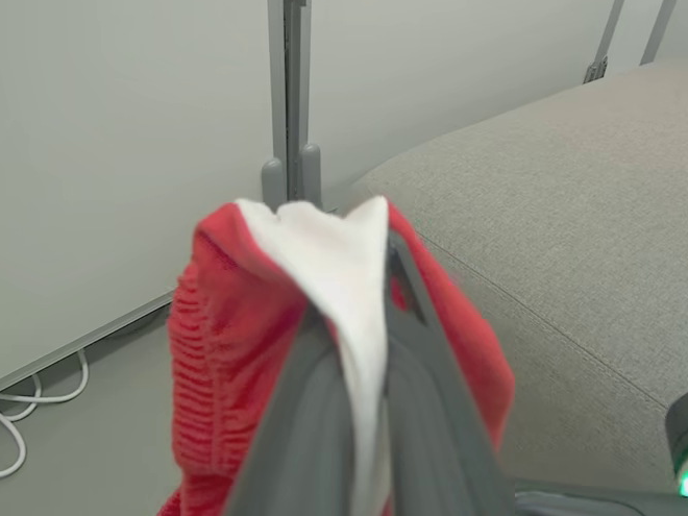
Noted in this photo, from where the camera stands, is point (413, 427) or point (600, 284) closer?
point (413, 427)

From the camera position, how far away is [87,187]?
2.072ft

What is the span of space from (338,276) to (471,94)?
1.108 metres

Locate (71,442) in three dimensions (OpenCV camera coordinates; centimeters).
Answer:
(-35.8, 24.2, 71.2)

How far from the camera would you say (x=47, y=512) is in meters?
0.643

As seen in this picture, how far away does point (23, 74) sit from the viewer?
521 millimetres

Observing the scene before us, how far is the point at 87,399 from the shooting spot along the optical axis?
76.2cm

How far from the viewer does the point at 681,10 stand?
1.184m

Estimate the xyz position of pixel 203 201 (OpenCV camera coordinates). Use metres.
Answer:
(-0.205, -0.084, 0.761)

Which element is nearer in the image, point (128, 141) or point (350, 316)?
point (350, 316)

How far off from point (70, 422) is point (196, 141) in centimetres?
42.2

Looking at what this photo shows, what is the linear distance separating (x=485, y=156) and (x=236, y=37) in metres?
0.361

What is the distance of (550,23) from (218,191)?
0.899 metres

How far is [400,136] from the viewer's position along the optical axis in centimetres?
101.0

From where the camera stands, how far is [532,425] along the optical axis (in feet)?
1.467

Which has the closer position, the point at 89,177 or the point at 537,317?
the point at 537,317

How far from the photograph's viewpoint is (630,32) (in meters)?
1.329
